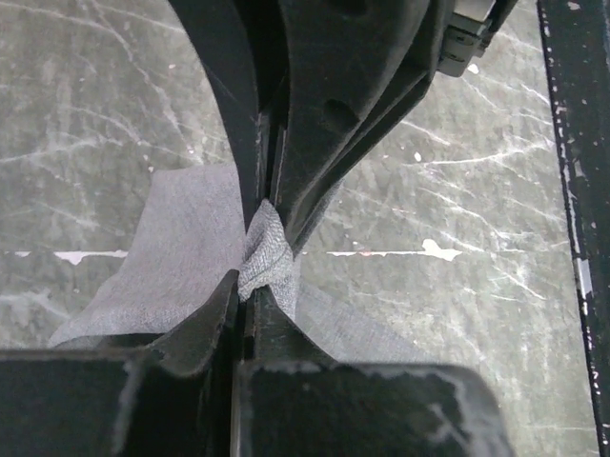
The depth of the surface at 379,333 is 33.5 cm.
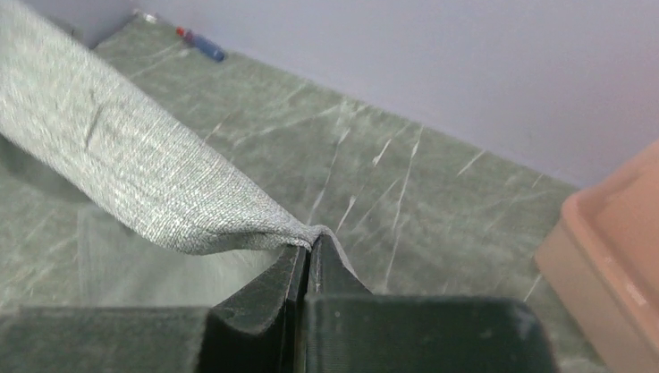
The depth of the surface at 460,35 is 45.3 cm.
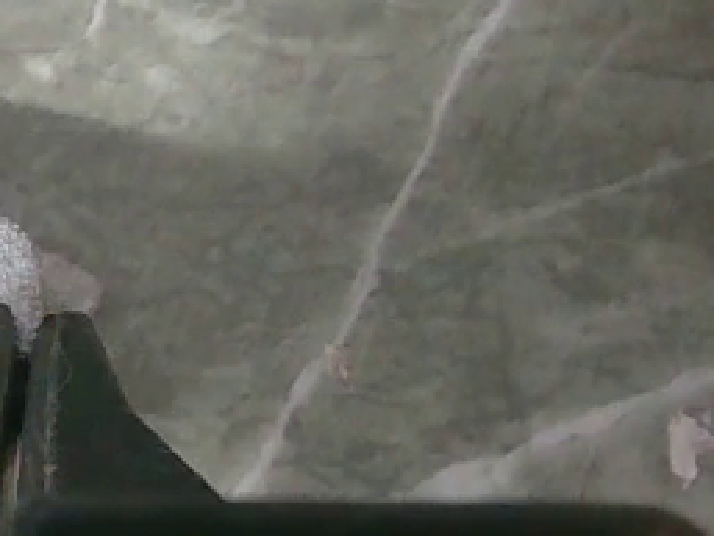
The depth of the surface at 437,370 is 17.9 cm.
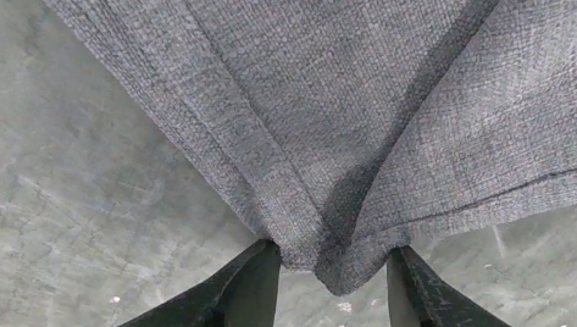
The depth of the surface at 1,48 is 10.7 cm.
